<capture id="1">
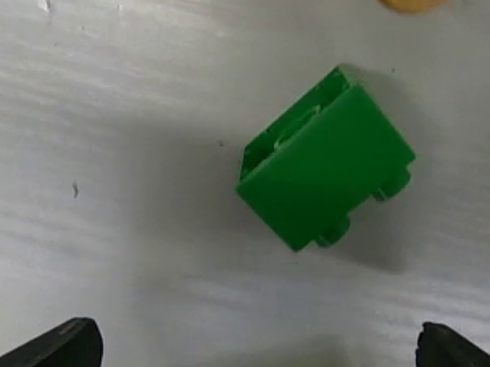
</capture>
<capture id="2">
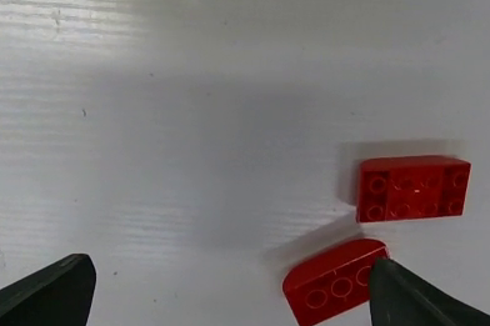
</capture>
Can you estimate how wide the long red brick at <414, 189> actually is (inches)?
1.4
